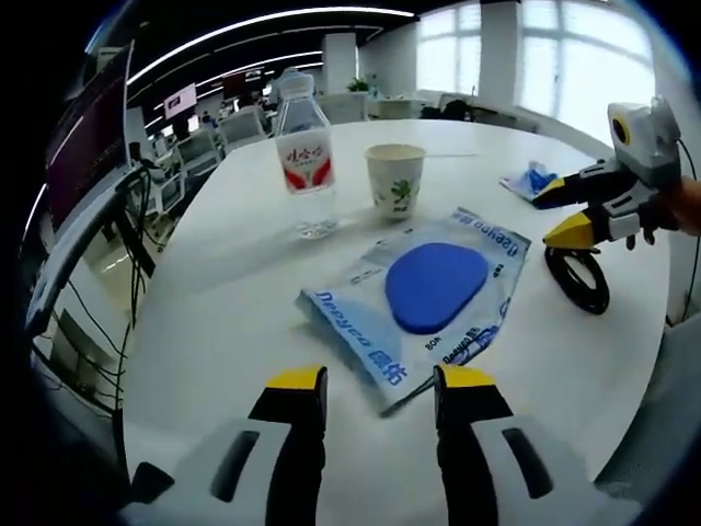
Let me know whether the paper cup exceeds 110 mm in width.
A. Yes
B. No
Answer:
B
